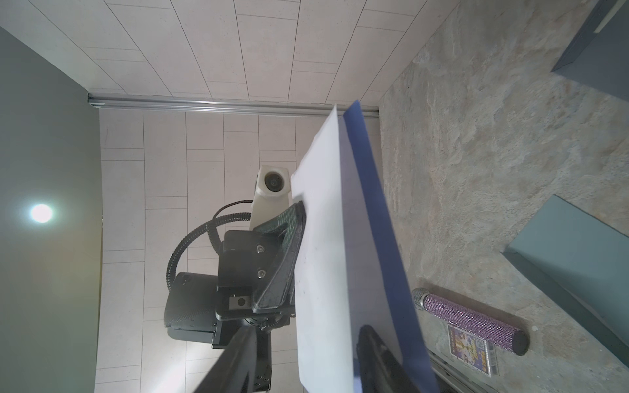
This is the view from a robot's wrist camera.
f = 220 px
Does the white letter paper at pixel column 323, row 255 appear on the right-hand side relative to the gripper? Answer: yes
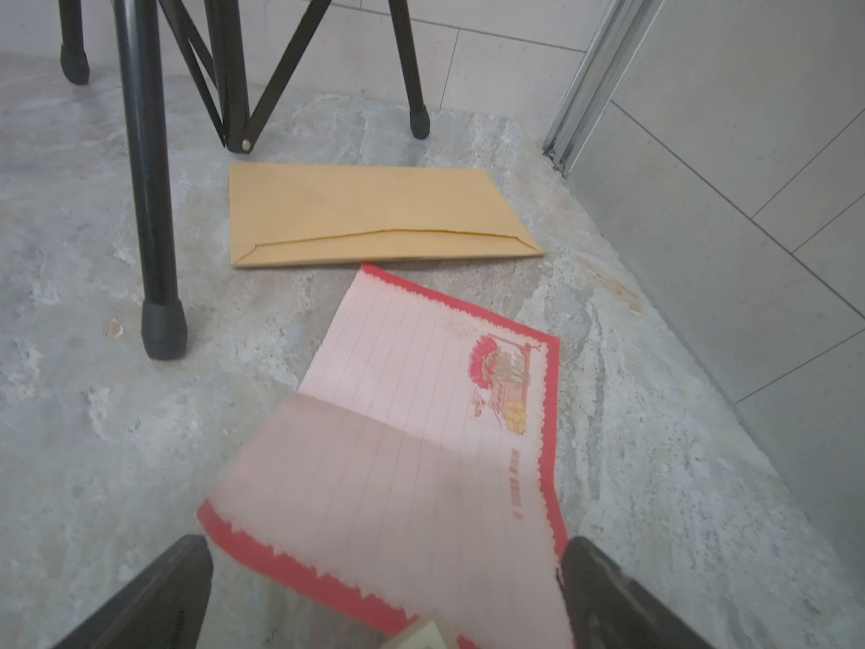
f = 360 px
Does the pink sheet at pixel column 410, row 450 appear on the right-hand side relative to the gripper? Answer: yes
